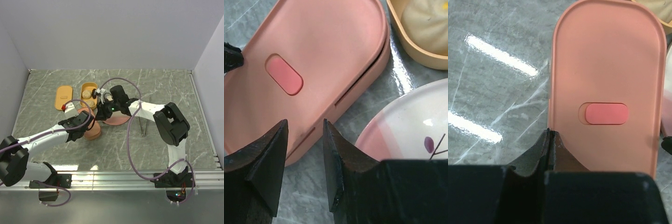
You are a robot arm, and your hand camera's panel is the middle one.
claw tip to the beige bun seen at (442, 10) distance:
128 mm
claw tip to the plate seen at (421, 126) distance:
100 mm
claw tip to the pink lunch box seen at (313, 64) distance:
52 mm
